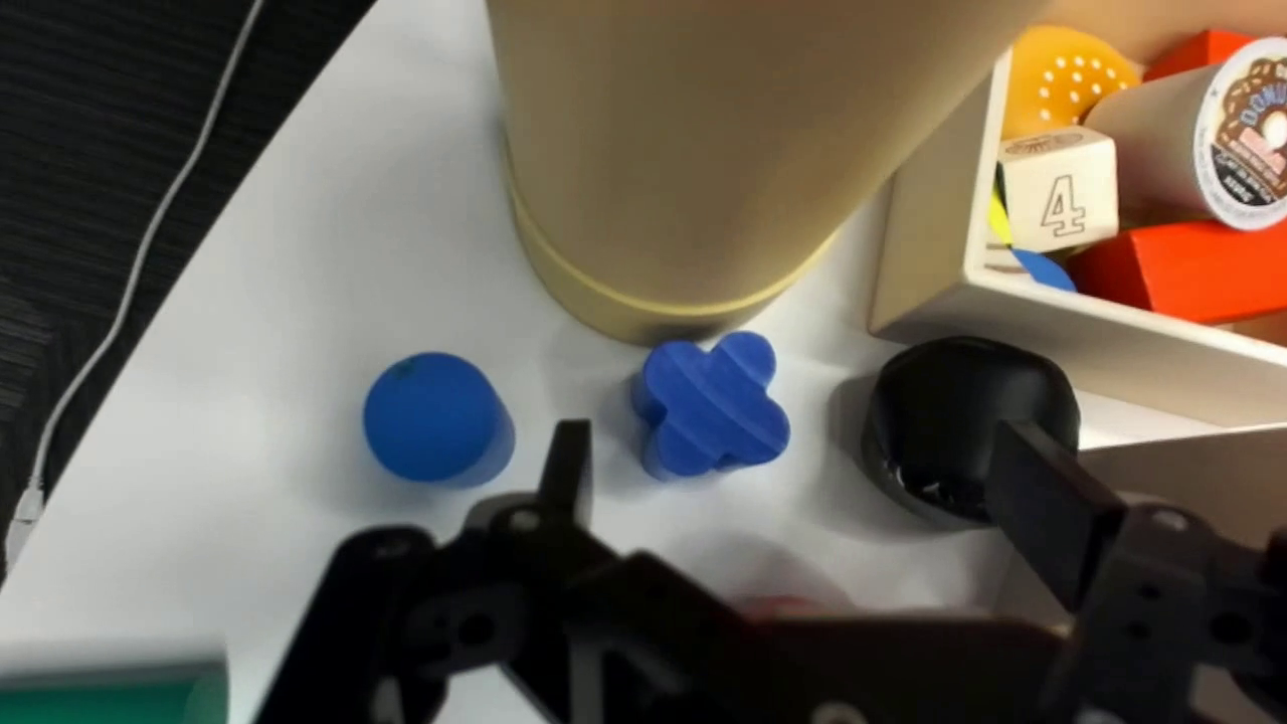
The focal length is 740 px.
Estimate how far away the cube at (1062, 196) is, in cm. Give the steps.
True size: about 3.7 cm
Opposite edges: (1052, 131), (1071, 247)
Apparent size = sqrt((1071 - 1052)^2 + (247 - 131)^2) = 118 px
Depth = focal length * true size / apparent size = 740 * 3.7 / 118 = 23.2 cm
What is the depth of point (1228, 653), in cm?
11.5
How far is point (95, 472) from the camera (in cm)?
21.3
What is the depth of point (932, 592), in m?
0.233
